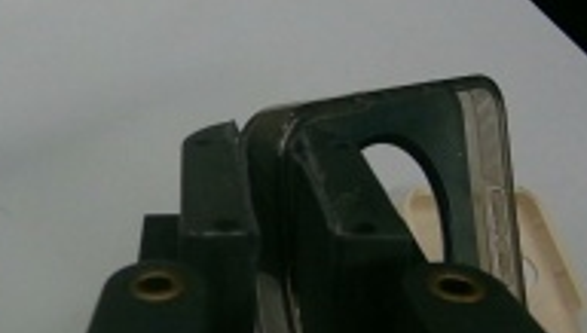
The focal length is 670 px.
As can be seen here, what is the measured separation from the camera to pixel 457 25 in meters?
0.407

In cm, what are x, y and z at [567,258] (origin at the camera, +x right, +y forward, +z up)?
(12.7, 33.2, -4.3)

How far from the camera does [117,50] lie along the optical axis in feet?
0.971

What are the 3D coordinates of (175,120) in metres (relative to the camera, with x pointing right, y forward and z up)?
(-0.052, 0.290, 0.020)

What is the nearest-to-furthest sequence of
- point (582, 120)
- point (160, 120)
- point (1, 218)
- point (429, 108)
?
point (429, 108) < point (1, 218) < point (160, 120) < point (582, 120)

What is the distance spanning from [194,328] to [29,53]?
24.4 cm

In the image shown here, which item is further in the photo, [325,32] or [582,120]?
[582,120]

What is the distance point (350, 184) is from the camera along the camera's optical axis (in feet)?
0.296

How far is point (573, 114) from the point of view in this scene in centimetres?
40.5

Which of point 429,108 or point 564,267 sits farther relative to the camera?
point 564,267

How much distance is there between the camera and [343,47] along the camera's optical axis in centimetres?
35.9

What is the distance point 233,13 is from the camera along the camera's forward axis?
0.339 m

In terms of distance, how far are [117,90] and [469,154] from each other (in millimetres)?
197

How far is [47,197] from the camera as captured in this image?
0.810 feet

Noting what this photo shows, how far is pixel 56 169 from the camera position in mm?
254

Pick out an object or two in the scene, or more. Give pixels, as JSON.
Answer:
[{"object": "plate", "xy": [389, 169]}]

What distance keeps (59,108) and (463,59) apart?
233 mm

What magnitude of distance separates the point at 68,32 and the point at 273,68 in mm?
101
